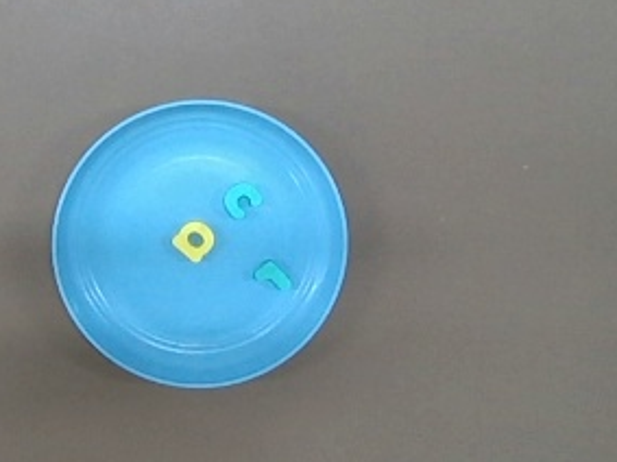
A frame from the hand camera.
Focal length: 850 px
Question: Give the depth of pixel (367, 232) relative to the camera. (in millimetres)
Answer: 607

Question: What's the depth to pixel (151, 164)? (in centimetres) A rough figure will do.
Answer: 56

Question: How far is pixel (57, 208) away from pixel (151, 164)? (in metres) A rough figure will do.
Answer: 0.07

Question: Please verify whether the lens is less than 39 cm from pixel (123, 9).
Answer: Nope

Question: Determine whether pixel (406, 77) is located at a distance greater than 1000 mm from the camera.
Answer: Nope

